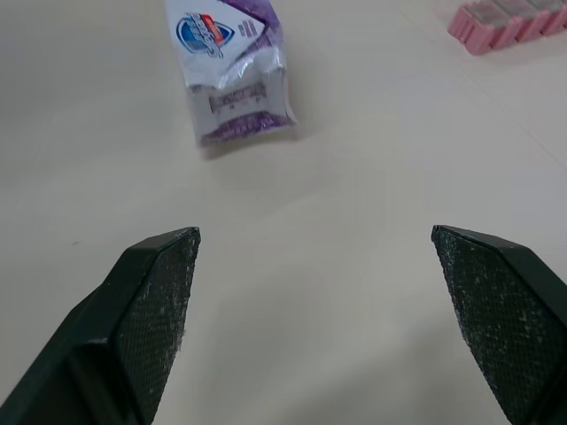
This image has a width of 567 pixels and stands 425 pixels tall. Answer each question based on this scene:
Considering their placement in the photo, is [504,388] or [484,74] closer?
[504,388]

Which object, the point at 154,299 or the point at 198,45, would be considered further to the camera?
the point at 198,45

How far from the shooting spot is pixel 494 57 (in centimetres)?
26.1

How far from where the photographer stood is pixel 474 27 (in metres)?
0.246

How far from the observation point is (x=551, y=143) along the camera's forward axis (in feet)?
0.705

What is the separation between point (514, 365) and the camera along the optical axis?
0.068m

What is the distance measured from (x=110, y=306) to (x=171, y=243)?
0.023 meters

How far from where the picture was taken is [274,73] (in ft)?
0.571

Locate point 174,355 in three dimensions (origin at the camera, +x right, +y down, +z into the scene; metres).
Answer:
(-0.026, 0.034, 0.082)

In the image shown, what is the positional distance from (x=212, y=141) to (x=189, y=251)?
101mm

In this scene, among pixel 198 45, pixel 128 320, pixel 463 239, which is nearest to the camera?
pixel 128 320

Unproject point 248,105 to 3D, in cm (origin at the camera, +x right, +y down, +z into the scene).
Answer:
(-1.9, -5.6, 17.9)

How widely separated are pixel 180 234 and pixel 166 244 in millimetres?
13

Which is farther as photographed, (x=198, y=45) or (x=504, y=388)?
(x=198, y=45)

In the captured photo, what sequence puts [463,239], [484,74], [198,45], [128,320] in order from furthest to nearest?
[484,74], [198,45], [463,239], [128,320]

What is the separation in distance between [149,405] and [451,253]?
8.1cm

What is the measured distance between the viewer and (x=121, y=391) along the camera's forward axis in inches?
2.38

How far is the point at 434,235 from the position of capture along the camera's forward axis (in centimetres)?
10.4

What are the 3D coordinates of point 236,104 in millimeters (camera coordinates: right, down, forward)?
(-25, -56, 176)

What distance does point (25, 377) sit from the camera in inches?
2.14

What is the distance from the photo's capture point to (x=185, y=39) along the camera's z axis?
173 millimetres

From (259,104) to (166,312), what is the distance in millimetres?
132

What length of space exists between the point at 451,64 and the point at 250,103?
0.556ft
